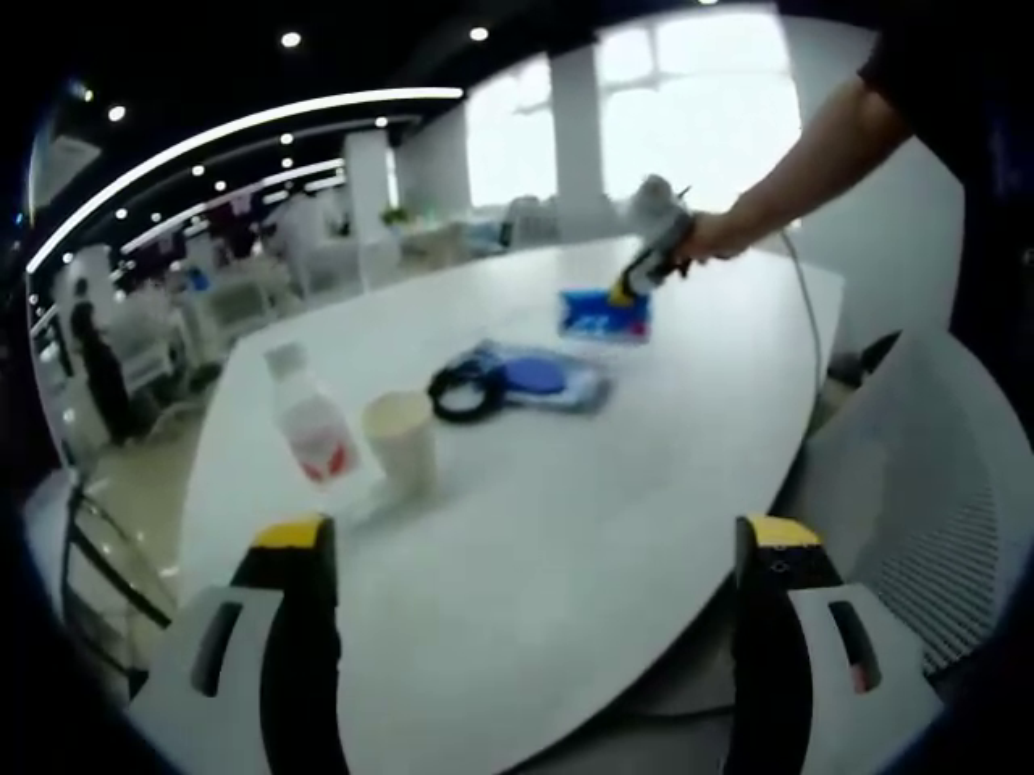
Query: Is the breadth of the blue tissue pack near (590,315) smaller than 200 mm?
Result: yes
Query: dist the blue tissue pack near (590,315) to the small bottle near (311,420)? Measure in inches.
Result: 15.0 in
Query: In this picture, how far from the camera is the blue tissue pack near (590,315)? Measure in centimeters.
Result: 47.9 cm
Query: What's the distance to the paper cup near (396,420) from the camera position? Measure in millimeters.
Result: 290 mm
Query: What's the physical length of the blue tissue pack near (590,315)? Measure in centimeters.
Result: 12.7 cm
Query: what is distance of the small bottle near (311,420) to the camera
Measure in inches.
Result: 8.6 in
